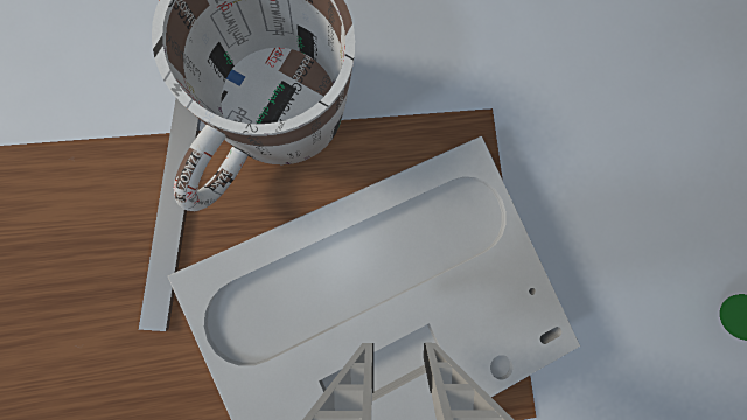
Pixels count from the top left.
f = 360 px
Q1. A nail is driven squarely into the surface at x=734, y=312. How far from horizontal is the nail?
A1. 0°.

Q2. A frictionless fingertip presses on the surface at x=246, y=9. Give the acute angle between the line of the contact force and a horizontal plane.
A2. 2°.

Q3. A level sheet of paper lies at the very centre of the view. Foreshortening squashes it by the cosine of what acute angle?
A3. 8°.

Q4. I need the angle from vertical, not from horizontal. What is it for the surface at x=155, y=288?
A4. 90°.

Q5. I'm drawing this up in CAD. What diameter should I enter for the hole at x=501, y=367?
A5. 1.4 centimeters.

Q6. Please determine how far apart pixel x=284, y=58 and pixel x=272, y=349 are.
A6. 17.9 centimeters.

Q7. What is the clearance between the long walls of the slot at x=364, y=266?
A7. 4.7 centimeters.

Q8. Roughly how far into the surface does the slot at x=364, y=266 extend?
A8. 0.6 centimeters.

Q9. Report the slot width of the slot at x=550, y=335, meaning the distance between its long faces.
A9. 0.6 centimeters.

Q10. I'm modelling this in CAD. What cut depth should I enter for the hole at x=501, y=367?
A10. 0.4 centimeters.

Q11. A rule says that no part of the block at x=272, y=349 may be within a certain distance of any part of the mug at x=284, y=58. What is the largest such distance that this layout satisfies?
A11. 2.5 centimeters.

